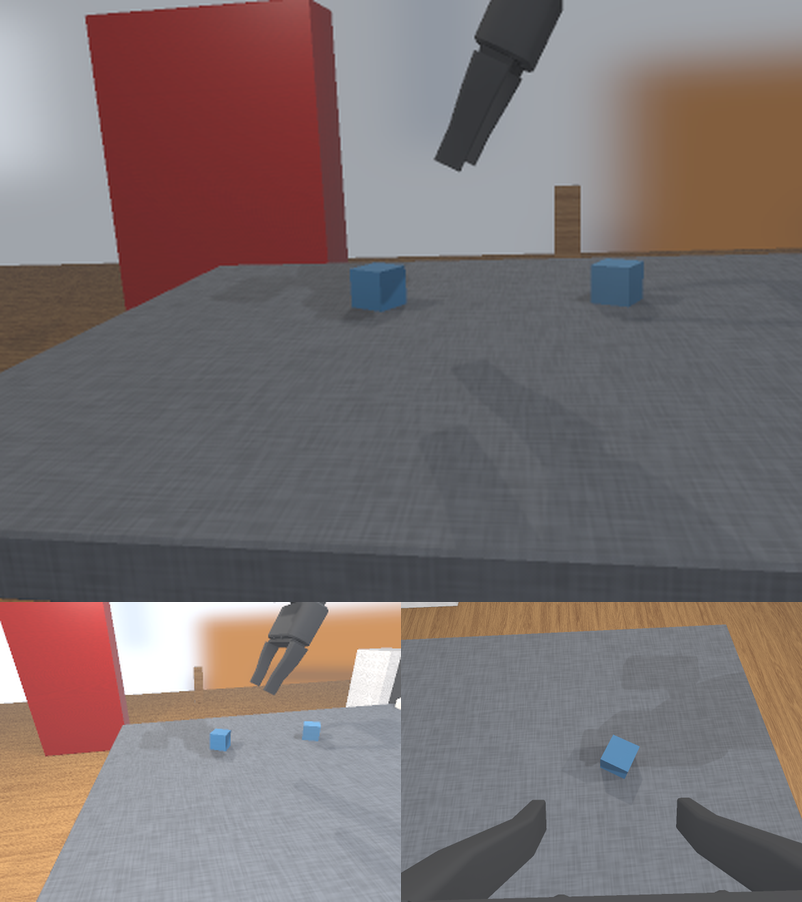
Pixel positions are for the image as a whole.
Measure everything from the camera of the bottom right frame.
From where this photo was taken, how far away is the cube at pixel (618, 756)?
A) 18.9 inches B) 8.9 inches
B) 8.9 inches
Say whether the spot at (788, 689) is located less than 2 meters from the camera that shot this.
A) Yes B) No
A) Yes
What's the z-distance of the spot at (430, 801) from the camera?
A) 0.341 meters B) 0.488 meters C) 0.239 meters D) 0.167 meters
C) 0.239 meters
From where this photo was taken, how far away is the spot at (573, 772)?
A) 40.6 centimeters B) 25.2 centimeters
B) 25.2 centimeters
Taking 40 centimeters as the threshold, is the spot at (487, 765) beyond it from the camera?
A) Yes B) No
B) No
